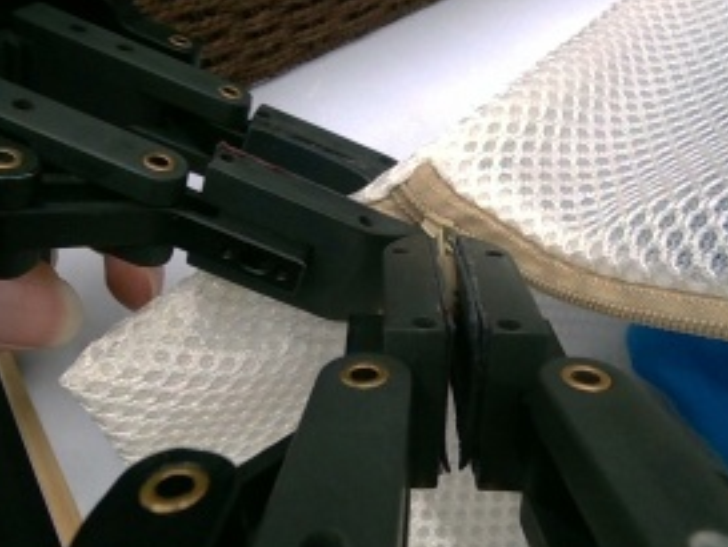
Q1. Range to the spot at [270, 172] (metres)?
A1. around 0.110 metres

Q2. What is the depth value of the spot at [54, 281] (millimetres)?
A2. around 118 millimetres

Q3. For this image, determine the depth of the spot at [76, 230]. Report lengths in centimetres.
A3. around 10.1 centimetres

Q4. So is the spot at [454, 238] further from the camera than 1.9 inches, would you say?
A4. yes

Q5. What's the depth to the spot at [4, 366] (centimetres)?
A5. around 19.6 centimetres

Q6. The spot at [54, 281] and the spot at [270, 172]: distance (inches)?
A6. around 1.9 inches

